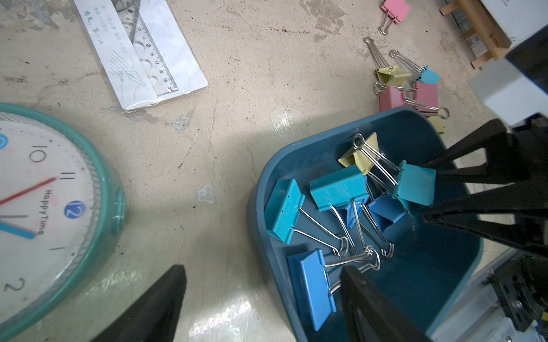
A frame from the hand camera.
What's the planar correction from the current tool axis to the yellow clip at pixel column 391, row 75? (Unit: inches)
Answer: The gripper should go 7.8 in to the right and 2.8 in up.
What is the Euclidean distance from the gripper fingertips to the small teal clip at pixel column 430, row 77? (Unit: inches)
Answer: Around 16.4 in, I'd say.
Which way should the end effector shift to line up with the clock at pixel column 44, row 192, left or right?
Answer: Left!
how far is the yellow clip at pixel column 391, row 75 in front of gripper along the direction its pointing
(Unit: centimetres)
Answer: Something like 27.9 cm.
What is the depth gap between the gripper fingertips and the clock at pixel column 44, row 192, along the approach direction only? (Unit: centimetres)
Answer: Estimated 2.6 cm.
